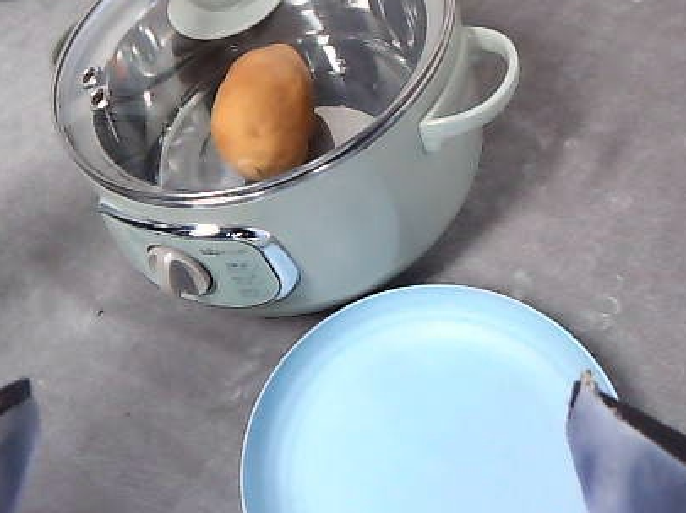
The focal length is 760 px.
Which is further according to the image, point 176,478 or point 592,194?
point 592,194

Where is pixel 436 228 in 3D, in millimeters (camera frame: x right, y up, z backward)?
(55, 16, -452)

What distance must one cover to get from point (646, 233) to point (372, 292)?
0.541 feet

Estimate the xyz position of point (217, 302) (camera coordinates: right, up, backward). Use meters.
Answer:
(-0.072, -0.027, -0.435)

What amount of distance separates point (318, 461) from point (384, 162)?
0.556 feet

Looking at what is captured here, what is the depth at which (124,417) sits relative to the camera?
0.473 metres

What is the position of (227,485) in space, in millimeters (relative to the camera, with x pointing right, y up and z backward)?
(-66, -131, -433)

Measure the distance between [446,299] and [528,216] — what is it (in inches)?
3.41

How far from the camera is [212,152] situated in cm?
53.1

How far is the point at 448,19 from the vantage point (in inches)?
15.74

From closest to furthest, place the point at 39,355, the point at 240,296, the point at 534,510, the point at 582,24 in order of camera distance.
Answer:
the point at 534,510 → the point at 240,296 → the point at 39,355 → the point at 582,24

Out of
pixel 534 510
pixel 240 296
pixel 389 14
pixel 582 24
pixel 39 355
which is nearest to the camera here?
pixel 534 510

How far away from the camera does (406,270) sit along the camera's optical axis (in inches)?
19.07

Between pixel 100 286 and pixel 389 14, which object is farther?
pixel 100 286

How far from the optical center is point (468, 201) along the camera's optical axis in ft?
1.649

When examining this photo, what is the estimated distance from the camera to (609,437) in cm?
11.9

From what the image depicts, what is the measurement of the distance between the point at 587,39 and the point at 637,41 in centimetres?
3.3

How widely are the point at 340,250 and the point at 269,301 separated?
52mm

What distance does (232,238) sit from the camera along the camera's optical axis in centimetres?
38.6

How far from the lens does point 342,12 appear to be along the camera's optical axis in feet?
1.638

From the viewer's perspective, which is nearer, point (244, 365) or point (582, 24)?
point (244, 365)

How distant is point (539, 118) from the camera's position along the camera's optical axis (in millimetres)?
526

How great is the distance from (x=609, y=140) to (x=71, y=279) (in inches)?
15.05
